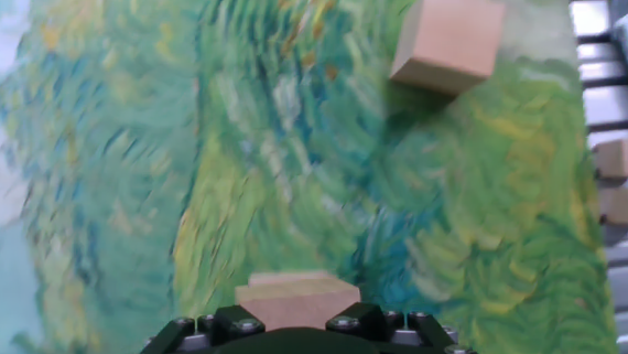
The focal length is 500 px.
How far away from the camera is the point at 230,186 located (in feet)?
1.30

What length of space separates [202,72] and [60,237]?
16.8 centimetres

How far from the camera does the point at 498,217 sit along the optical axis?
0.42 meters

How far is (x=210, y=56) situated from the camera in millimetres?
401

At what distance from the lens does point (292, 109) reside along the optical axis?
0.41 m

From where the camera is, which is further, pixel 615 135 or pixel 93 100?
pixel 615 135

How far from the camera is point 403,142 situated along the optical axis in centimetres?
41.5

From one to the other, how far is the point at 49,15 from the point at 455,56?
0.31 meters

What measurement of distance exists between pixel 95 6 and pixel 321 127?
204 mm

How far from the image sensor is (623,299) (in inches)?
16.97

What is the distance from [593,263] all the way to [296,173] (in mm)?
262

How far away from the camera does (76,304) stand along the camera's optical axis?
37.6 centimetres

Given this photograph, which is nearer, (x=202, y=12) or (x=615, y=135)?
(x=202, y=12)

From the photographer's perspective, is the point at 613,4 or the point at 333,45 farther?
the point at 613,4

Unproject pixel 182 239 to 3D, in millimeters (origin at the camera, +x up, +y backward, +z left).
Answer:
(-49, -388, 103)

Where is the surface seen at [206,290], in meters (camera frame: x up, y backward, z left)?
(-0.089, -0.388, 0.084)

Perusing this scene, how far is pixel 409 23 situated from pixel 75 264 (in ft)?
1.05

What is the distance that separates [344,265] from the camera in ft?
1.32

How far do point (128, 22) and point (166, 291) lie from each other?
21.5cm

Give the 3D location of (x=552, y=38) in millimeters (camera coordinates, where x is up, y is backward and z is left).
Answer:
(119, -434, -205)

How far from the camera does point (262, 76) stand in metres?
0.41
